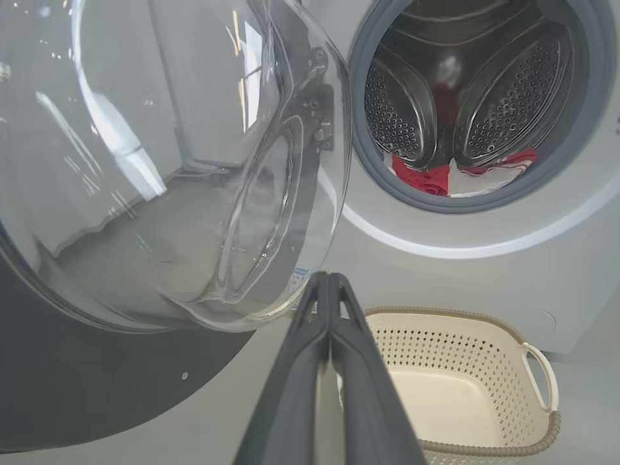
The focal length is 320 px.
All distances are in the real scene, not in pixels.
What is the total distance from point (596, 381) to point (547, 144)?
0.444 meters

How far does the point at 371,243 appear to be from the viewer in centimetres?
51.6

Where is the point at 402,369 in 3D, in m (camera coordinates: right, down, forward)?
(0.160, 0.238, 0.547)

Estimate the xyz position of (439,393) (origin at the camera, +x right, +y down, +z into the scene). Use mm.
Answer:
(214, 267, 516)

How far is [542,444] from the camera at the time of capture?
339mm

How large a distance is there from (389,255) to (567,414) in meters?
0.379

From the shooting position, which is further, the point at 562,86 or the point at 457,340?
the point at 457,340

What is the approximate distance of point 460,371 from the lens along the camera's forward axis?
527mm

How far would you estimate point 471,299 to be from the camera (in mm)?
523

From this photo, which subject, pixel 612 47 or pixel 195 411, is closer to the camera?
pixel 612 47

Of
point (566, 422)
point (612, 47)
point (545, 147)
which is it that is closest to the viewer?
point (612, 47)

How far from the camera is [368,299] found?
58.2 centimetres

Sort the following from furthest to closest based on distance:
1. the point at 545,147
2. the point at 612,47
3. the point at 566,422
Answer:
1. the point at 566,422
2. the point at 545,147
3. the point at 612,47

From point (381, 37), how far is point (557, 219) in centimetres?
34.1

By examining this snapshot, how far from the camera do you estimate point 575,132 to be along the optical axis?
0.361 metres

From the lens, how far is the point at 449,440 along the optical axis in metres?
0.455

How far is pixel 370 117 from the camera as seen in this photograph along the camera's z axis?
44.6 centimetres

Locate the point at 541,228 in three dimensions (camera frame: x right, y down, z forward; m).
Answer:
(0.330, -0.005, 0.434)

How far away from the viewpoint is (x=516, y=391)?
440mm

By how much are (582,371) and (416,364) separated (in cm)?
30.9

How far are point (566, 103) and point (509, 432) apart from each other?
0.447m

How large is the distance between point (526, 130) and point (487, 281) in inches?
9.18

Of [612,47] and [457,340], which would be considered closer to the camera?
[612,47]
